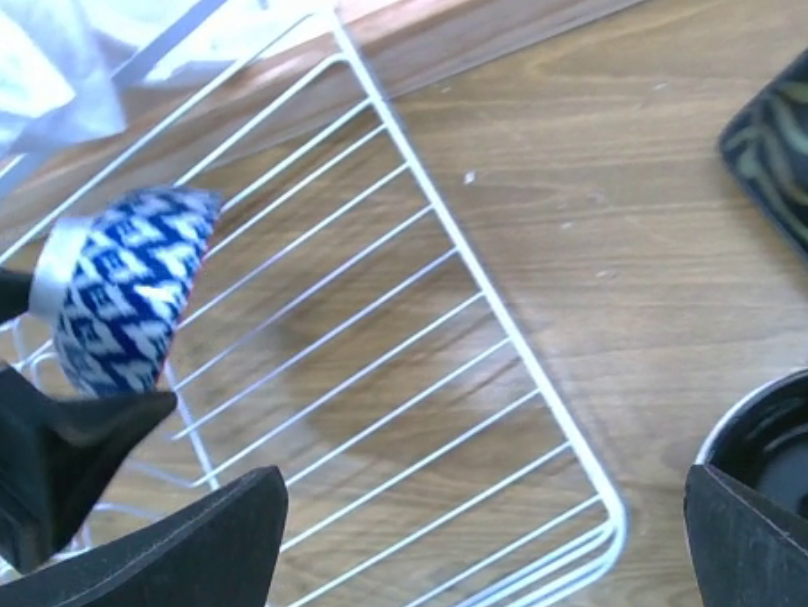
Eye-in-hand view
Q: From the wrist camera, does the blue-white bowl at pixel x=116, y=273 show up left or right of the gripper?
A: left
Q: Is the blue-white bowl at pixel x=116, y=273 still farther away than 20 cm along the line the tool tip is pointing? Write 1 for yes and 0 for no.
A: 0
